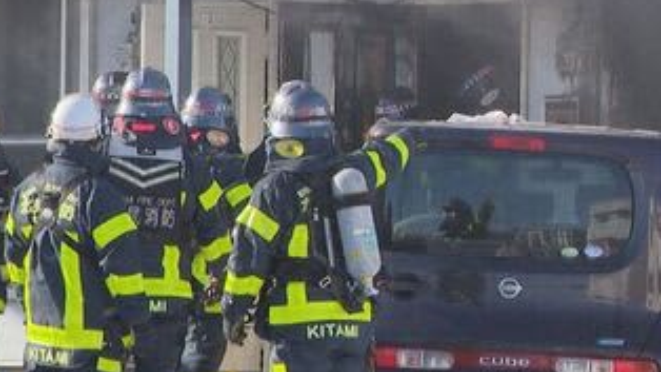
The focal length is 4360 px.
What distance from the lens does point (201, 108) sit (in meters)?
23.5

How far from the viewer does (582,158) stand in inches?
743

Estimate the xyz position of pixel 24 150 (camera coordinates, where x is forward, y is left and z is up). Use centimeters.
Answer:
(3274, 229, 27)

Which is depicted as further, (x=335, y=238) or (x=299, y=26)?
(x=299, y=26)

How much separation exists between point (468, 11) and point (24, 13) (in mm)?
3530

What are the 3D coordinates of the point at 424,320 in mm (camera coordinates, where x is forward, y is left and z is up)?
(18630, -400, -575)

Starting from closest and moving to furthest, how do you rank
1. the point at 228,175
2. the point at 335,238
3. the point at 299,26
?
the point at 335,238
the point at 228,175
the point at 299,26

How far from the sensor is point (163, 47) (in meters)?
31.5

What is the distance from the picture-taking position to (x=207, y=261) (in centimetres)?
1934

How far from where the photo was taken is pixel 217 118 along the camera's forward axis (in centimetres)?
2348

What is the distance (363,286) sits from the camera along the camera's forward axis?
54.1 ft

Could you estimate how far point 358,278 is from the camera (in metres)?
16.3

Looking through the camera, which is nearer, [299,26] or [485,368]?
[485,368]

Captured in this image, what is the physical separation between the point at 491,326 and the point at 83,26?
566 inches

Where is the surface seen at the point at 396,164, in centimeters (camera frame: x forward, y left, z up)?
(1706, -26, 8)

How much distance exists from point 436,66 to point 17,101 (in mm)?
3254

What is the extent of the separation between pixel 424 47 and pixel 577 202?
44.9 ft

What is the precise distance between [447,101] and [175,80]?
4879mm

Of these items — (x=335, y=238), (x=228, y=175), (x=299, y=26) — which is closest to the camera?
(x=335, y=238)

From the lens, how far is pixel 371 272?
640 inches

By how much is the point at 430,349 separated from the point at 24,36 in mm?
15137

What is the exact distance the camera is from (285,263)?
1656 centimetres

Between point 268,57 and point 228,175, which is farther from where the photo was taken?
point 268,57
